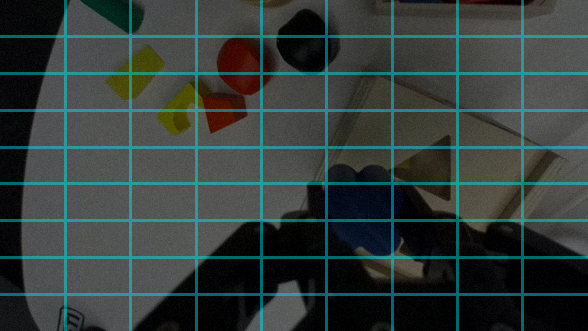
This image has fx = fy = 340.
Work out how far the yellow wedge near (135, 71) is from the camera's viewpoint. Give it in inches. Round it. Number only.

15

